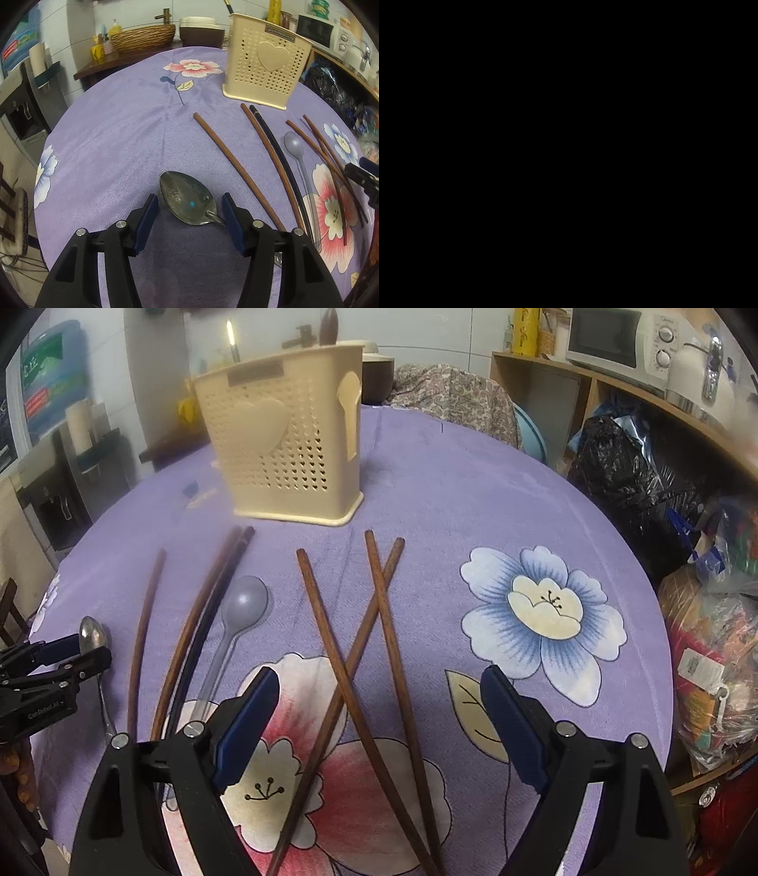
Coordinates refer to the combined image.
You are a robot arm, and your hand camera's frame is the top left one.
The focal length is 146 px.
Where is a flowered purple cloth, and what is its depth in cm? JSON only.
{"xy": [118, 130], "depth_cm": 17.9}
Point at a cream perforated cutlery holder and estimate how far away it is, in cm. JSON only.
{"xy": [265, 68], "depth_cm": 17.7}
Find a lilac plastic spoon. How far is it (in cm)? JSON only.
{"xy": [293, 144], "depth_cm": 15.9}
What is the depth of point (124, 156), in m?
0.153
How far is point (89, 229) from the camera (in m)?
0.101
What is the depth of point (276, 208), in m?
0.120
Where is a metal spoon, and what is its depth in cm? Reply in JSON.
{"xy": [187, 201], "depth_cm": 11.0}
